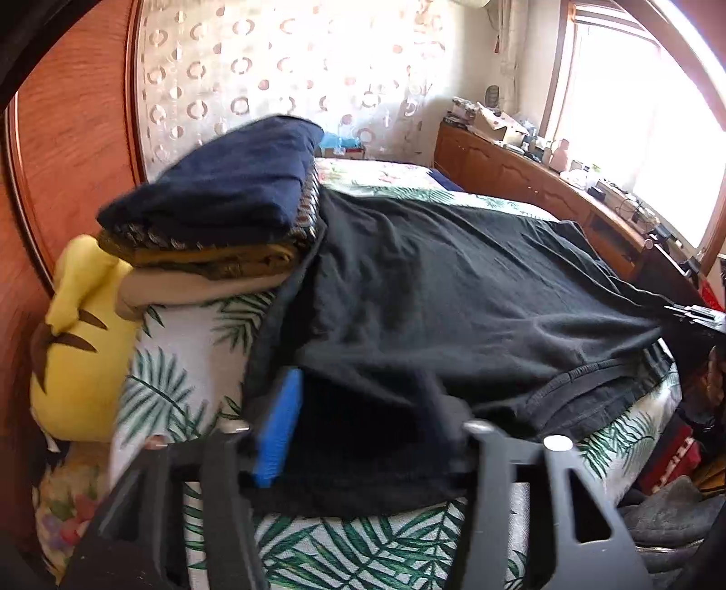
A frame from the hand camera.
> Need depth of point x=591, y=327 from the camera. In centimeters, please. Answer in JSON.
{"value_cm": 21.8}
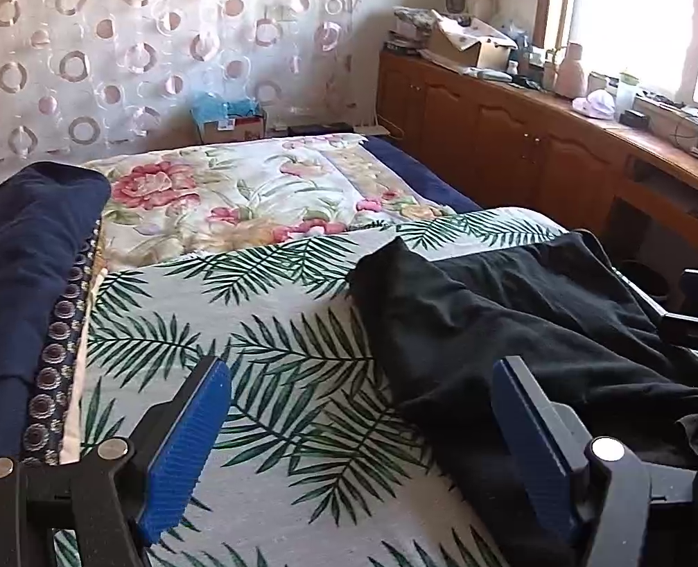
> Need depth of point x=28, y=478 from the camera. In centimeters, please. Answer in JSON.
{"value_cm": 6.4}
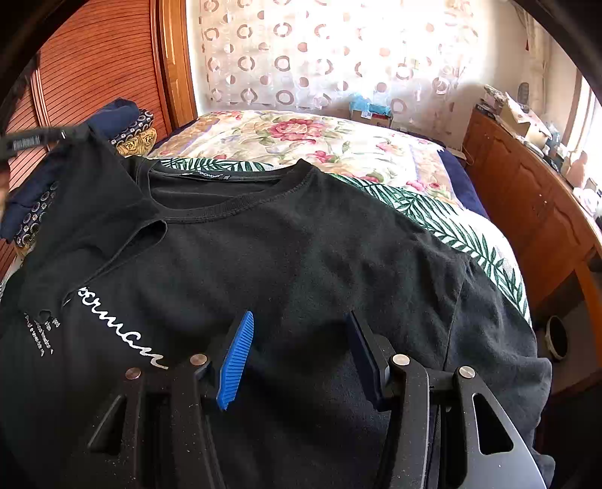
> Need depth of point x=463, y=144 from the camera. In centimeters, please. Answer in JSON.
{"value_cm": 140.4}
